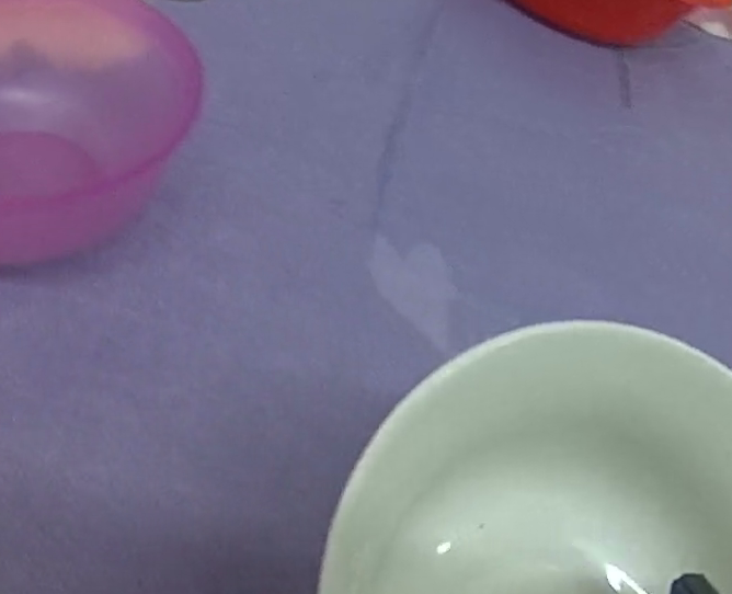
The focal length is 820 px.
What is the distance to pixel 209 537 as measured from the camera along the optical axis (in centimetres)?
19.0

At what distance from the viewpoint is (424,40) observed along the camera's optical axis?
367 millimetres

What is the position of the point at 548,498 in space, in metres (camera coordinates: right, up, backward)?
(0.037, -0.041, -0.162)

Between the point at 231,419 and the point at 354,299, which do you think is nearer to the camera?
the point at 231,419

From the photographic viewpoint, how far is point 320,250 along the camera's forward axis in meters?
0.261

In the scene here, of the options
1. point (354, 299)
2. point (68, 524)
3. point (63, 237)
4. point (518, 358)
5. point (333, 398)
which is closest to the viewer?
point (518, 358)

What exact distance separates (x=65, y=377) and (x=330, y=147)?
133 millimetres

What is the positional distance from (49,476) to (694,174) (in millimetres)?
324

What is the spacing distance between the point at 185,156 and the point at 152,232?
0.118ft

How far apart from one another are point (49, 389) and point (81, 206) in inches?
1.84

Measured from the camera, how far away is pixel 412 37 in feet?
1.194

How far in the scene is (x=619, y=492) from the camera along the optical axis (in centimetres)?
16.2

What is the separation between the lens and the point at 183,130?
0.684 ft

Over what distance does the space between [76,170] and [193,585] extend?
0.135 metres

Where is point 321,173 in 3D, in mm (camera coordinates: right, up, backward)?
(-16, 43, -284)

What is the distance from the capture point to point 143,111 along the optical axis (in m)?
0.234

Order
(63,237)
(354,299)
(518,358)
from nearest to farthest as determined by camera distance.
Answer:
(518,358)
(63,237)
(354,299)

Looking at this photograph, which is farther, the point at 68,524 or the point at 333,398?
the point at 333,398

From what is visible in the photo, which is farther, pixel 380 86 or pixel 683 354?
pixel 380 86

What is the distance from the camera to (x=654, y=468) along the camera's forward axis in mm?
159

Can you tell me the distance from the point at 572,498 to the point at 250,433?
3.49 inches

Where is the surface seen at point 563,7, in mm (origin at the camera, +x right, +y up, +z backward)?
(98, 156, -409)

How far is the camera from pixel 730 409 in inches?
5.80
